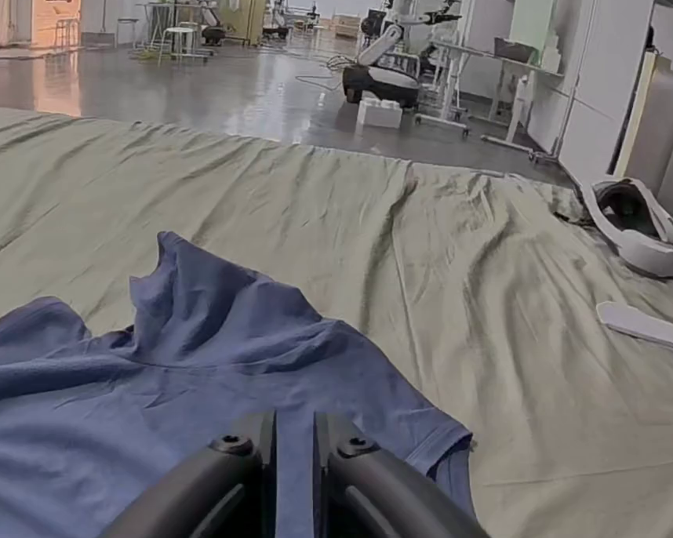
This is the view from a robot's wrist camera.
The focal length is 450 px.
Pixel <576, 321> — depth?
0.506 metres
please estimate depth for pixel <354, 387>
0.357 metres
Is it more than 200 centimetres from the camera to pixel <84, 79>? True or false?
true
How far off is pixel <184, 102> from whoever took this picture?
3.302 metres
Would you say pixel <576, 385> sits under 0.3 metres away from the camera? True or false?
false
